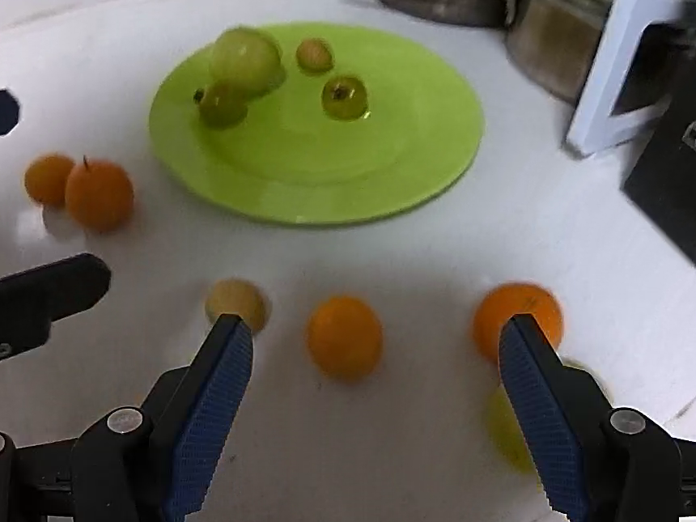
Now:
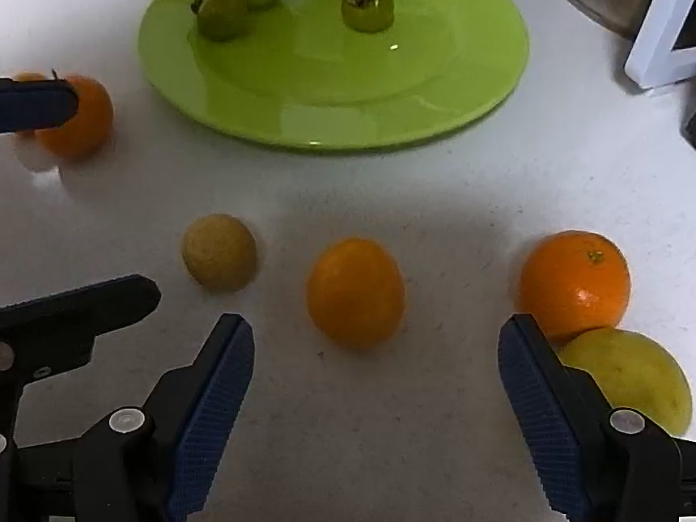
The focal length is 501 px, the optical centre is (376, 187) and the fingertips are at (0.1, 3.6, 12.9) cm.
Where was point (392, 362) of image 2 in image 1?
[375, 393]
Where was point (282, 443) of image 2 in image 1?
[282, 462]
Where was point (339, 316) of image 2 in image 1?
[332, 354]
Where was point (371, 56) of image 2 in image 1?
[349, 139]
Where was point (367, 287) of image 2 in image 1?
[353, 331]
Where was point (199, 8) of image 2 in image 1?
[201, 99]
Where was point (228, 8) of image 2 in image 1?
[227, 100]
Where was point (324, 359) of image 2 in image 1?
[321, 391]
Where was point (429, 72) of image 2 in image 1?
[398, 152]
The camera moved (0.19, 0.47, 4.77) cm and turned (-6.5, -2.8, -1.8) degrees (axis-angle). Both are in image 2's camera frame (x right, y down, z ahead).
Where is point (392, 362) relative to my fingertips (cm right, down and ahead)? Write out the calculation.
In image 1: (375, 393)
Lens distortion: too large to triangulate
Depth ≈ 16.3 cm
Right of the camera ≈ 0.5 cm
Down from the camera ≈ 6.0 cm
From the fingertips = (right, down, depth) - fingertips = (0.5, 6.0, 16.3) - (0.1, 3.6, 12.9) = (0.4, 2.4, 3.4) cm
If I closed now, would that point be between the fingertips? no
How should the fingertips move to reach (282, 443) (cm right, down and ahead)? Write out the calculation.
In image 1: (282, 462)
Lens distortion: too large to triangulate
Depth ≈ 14.2 cm
Right of the camera ≈ -3.0 cm
Down from the camera ≈ 8.1 cm
From the fingertips = (right, down, depth) - fingertips = (-3.0, 8.1, 14.2) - (0.1, 3.6, 12.9) = (-3.1, 4.5, 1.3) cm
If I closed now, would that point be between the fingertips? no
